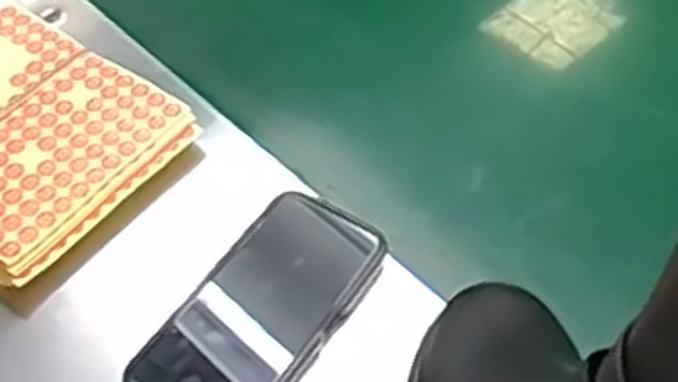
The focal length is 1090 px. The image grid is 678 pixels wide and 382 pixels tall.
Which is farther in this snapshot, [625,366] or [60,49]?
[60,49]

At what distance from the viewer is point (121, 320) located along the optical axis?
0.624 metres

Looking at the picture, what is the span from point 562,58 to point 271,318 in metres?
0.338

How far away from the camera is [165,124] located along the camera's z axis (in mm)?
703

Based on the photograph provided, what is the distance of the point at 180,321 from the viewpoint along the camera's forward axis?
0.617 meters

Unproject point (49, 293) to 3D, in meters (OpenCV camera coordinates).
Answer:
(-0.170, 0.060, 0.637)

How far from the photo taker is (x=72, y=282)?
64.0 centimetres

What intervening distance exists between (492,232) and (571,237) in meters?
0.052

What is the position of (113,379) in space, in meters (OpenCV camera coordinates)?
(-0.124, 0.103, 0.602)

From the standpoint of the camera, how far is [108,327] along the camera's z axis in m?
0.620

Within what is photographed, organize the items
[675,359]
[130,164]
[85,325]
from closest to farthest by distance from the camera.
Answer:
[675,359]
[85,325]
[130,164]

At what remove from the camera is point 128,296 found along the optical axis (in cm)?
63.3

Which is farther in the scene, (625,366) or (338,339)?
(338,339)

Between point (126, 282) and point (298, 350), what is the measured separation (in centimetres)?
11.0

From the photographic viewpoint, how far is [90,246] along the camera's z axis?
2.150 ft

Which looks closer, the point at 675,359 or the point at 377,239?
the point at 675,359

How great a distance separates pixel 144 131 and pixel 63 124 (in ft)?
0.167

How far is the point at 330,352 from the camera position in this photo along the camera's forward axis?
0.629 m

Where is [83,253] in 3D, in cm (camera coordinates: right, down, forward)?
(-15.3, 3.7, 65.1)

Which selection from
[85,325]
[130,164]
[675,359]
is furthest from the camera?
[130,164]

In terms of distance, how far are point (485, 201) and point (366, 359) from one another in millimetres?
144

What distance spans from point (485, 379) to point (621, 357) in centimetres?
8.6

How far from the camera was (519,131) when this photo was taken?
2.405 feet
